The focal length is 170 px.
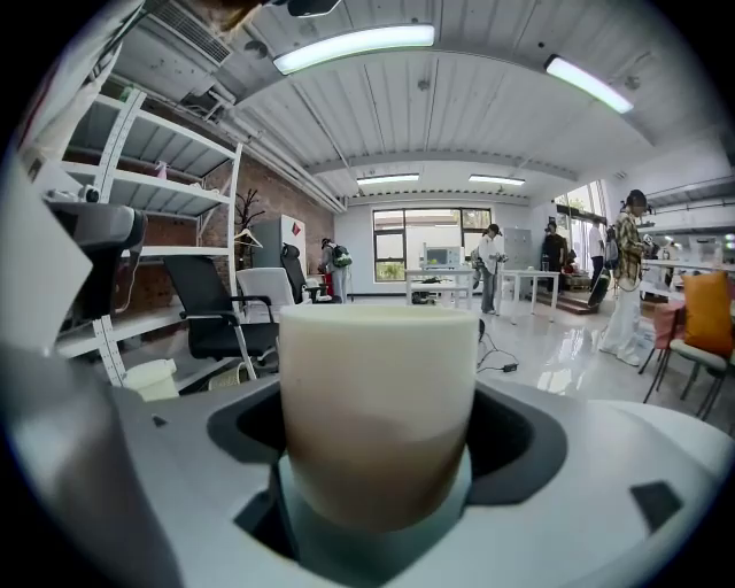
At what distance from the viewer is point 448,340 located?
0.231 feet

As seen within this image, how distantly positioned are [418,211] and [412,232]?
0.61m

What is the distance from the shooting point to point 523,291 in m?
3.81

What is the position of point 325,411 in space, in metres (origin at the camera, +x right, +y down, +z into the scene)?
(-0.021, 0.054, 0.069)

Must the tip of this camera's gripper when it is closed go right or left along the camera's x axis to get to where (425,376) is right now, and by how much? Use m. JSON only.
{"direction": "right", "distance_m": 0.030}

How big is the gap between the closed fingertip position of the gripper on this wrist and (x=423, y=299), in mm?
4037

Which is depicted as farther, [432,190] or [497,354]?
[432,190]

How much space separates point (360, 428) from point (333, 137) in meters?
3.36

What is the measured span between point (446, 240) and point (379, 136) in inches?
124.83

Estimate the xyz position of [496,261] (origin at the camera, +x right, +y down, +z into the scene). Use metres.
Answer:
(2.065, -0.532, 2.509)

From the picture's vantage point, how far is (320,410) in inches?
2.73

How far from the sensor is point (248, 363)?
0.78 meters

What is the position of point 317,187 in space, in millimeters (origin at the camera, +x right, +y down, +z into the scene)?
(-1163, -2243, 3275)

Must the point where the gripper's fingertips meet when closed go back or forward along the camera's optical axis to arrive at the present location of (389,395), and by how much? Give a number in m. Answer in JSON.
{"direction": "back", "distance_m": 0.039}

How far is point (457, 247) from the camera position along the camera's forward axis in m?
1.82

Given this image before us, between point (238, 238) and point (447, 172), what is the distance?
410.2 cm

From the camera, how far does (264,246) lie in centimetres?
199.1

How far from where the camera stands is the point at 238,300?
1179mm

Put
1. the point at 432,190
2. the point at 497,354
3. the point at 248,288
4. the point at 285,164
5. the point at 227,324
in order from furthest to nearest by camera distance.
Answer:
1. the point at 432,190
2. the point at 285,164
3. the point at 497,354
4. the point at 248,288
5. the point at 227,324

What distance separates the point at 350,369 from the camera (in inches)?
2.66

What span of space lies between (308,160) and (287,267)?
244.8 centimetres

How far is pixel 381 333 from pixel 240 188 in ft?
9.46

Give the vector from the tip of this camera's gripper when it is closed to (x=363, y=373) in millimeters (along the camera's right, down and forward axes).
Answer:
(3, -20, -39)

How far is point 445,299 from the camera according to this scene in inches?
160.14

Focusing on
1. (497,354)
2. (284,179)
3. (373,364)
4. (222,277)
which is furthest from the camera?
(284,179)

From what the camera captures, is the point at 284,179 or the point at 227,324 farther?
the point at 284,179
